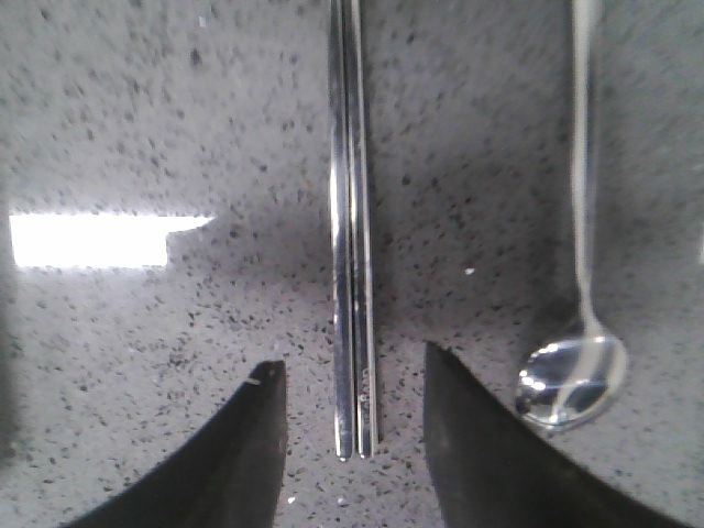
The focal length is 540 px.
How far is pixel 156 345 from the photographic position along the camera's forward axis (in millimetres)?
171

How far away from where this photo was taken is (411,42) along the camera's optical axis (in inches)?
6.16

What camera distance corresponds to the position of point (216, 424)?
0.09 m

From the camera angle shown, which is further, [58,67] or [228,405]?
[58,67]

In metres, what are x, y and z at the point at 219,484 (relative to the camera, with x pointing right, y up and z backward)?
(-0.017, -0.030, -0.070)

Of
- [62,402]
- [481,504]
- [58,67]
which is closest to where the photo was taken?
[481,504]

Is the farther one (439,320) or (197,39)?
(439,320)

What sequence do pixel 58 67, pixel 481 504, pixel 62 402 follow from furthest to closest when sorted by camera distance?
pixel 62 402, pixel 58 67, pixel 481 504

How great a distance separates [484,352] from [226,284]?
8.7cm

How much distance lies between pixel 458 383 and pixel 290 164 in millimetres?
88

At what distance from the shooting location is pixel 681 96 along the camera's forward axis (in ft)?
0.55

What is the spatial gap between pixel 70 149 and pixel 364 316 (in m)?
0.10

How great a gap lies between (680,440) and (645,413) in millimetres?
19

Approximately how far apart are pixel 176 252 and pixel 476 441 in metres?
0.11

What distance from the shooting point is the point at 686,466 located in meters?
0.20

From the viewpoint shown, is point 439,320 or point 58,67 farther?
point 439,320

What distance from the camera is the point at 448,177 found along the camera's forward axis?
166 millimetres

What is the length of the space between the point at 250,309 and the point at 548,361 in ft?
0.33

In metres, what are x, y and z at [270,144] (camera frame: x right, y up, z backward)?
(-0.023, 0.031, -0.159)

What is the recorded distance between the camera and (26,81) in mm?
150

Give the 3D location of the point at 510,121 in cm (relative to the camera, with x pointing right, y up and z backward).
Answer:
(4.9, 3.9, -16.4)

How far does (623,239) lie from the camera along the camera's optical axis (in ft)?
0.57

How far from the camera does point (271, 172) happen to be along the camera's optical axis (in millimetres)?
161
